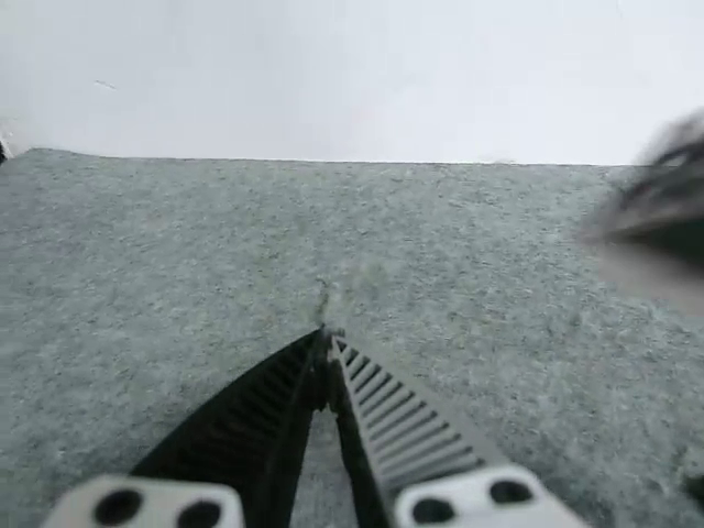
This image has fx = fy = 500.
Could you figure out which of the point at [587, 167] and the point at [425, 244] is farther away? point at [587, 167]
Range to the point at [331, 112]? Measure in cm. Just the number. 44.1
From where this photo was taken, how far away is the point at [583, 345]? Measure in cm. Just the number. 26.7
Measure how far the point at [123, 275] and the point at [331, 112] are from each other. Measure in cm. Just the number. 22.2
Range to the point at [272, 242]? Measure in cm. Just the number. 36.7
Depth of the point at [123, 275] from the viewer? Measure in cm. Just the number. 34.6
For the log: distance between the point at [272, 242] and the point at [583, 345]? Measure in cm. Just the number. 21.7
